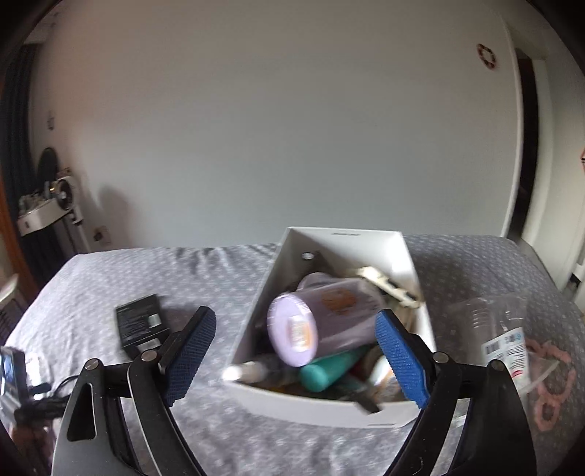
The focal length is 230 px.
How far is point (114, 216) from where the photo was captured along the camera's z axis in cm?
123.7

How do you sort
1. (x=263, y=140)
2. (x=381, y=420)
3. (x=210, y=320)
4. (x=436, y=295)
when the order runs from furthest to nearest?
(x=263, y=140)
(x=436, y=295)
(x=381, y=420)
(x=210, y=320)

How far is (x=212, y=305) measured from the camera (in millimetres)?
435

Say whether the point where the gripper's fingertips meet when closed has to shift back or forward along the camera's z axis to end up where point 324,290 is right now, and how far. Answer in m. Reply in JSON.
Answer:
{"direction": "forward", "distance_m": 0.114}

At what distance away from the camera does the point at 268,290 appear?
31.5cm

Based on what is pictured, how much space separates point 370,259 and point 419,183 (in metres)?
0.94

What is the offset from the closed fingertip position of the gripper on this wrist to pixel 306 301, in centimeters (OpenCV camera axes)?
(1.2, 1.8, 9.5)

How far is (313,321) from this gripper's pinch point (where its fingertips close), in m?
0.09

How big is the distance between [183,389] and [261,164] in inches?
44.99

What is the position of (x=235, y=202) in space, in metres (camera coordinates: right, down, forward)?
(-0.316, -0.241, 1.200)

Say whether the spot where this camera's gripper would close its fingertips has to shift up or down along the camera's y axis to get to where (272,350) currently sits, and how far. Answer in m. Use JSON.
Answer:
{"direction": "down", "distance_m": 0.088}

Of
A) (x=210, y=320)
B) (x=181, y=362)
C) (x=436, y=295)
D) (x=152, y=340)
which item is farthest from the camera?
(x=436, y=295)

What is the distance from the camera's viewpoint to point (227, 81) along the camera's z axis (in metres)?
0.88

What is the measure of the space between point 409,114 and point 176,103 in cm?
122.4

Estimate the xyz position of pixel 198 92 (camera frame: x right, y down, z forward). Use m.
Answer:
(-0.489, -0.793, 0.904)

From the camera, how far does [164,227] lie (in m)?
1.28

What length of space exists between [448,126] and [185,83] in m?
1.44

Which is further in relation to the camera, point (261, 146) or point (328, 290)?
point (261, 146)

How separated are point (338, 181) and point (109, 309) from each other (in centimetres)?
110.0

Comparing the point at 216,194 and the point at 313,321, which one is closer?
the point at 313,321

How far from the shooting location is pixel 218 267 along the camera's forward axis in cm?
54.8

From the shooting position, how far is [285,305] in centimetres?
23.4

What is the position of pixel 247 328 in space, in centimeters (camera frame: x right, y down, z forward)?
(-5.3, 9.4, 24.9)

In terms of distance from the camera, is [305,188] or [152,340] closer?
[152,340]

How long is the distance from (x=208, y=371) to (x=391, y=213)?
3.888 ft

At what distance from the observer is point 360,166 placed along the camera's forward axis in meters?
1.08

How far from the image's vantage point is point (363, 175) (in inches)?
43.25
